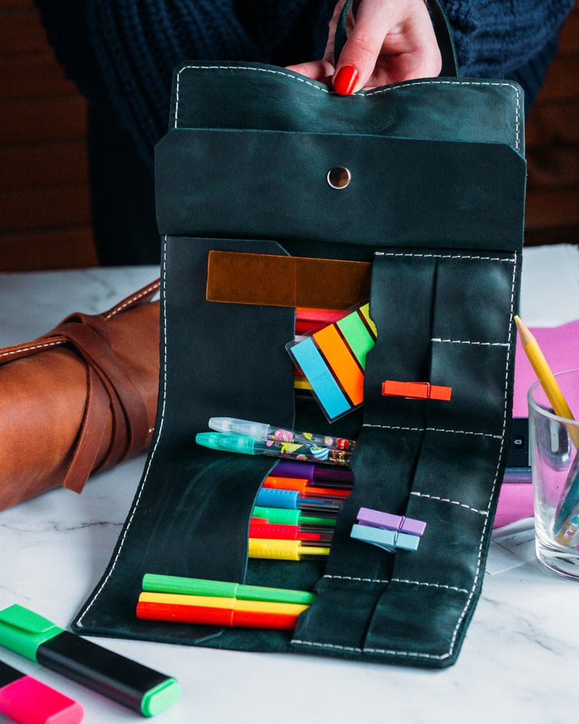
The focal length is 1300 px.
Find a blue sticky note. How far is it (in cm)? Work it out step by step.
Location: (320, 378)
Endpoints: (300, 342), (340, 414)
Apparent size = √((340 − 300)² + (414 − 342)²) = 82 px
Actual size ≈ 5.2 cm
Distance = focal length × actual size ÷ apparent size = 1300 × 5.2 ÷ 82 = 82.4 cm
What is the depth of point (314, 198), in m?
0.81
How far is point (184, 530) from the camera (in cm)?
77.2
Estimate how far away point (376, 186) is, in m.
0.80
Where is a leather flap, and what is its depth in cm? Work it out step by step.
Location: (351, 211)
Endpoints: (156, 176), (523, 197)
Apparent size = √((523 − 156)² + (197 − 176)²) = 368 px
Actual size ≈ 22.8 cm
Distance = focal length × actual size ÷ apparent size = 1300 × 22.8 ÷ 368 = 80.5 cm
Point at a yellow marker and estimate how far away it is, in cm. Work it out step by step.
Location: (223, 603)
Endpoints: (138, 597), (308, 607)
Apparent size = √((308 − 138)² + (607 − 597)²) = 170 px
Actual size ≈ 9.4 cm
Distance = focal length × actual size ÷ apparent size = 1300 × 9.4 ÷ 170 = 71.9 cm
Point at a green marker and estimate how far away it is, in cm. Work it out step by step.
Location: (223, 589)
Endpoints: (143, 582), (315, 598)
Apparent size = √((315 − 143)² + (598 − 582)²) = 173 px
Actual size ≈ 9.7 cm
Distance = focal length × actual size ÷ apparent size = 1300 × 9.7 ÷ 173 = 72.9 cm
